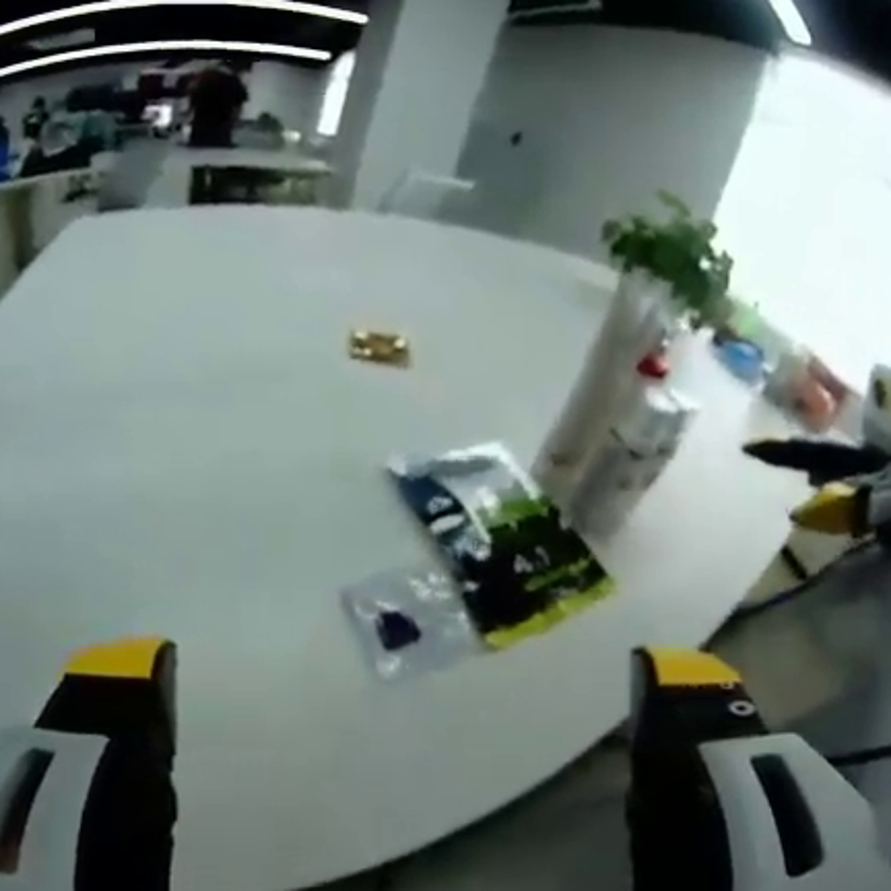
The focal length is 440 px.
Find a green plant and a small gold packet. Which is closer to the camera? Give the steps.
Green plant: pixel (673, 250), depth ≈ 80.5 cm
Small gold packet: pixel (372, 345), depth ≈ 47.2 cm
Depths: 47.2 < 80.5
Closer to the camera: small gold packet
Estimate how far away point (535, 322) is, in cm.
67.6
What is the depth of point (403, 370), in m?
0.45
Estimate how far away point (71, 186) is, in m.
1.83
